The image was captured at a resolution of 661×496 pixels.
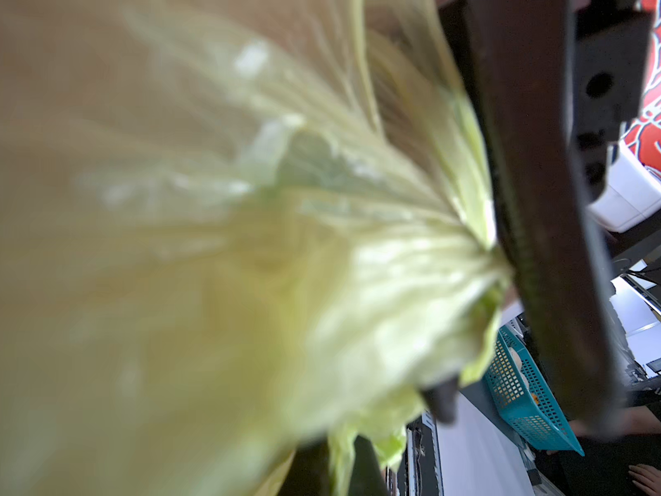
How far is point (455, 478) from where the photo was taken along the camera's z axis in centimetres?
48.8

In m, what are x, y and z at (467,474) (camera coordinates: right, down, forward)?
(0.252, 0.390, 0.516)

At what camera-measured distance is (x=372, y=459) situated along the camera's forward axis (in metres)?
0.064

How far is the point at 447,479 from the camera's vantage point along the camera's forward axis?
47.2 cm

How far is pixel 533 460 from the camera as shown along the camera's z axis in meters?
0.741

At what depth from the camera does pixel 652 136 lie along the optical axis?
1.747 ft

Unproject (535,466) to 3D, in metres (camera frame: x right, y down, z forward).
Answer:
(0.543, 0.540, 0.734)

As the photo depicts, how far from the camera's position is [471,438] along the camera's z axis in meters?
0.597

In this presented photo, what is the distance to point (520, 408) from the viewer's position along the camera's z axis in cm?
69.0

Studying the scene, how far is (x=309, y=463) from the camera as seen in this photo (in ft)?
0.211

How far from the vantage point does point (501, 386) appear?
76.2 centimetres

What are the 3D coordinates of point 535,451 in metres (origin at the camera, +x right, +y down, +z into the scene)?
(0.580, 0.538, 0.783)
